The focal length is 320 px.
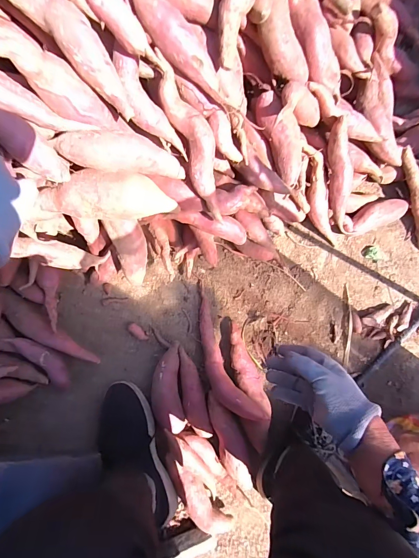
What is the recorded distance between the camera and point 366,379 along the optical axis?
61.1 centimetres

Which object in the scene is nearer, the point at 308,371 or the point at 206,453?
the point at 308,371

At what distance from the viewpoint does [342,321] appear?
622mm

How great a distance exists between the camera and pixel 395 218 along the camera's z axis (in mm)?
637

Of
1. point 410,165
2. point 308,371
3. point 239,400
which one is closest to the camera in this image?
point 308,371

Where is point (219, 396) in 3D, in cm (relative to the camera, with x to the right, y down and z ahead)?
(1.8, 20.1, 54.6)

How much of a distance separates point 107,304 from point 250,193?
0.327m

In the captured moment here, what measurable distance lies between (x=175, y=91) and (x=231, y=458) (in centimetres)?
56.6

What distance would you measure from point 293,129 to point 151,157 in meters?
0.222

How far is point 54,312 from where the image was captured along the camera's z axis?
0.538 meters

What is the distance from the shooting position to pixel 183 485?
545mm

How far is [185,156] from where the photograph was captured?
0.444 metres

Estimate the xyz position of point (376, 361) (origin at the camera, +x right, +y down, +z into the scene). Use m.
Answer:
(0.319, 0.158, 0.615)

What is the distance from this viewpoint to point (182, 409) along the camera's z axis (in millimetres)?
567

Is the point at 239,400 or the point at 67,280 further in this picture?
the point at 67,280

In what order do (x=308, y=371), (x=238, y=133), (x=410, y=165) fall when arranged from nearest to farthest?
(x=308, y=371) → (x=238, y=133) → (x=410, y=165)

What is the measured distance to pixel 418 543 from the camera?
0.269 m

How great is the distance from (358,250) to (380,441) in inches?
15.88

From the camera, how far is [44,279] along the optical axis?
0.527 m

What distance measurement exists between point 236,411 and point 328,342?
0.741ft

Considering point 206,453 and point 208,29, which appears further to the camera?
point 206,453

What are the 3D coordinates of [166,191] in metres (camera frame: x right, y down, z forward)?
(-0.063, -0.129, 0.475)

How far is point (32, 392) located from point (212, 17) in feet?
2.116
